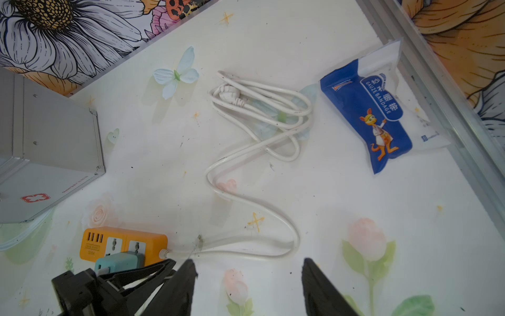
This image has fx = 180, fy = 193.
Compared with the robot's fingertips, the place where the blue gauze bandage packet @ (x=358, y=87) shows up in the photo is higher.
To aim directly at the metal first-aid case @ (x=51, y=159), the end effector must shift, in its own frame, down.
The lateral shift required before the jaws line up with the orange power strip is 10.1 inches to the left.
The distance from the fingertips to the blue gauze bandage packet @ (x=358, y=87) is 9.7 inches.
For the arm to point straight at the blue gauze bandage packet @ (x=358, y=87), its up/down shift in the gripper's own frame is 2.7 inches up.
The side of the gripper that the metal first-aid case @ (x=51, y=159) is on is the left.
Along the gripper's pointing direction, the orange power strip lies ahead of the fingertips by 6.3 inches.
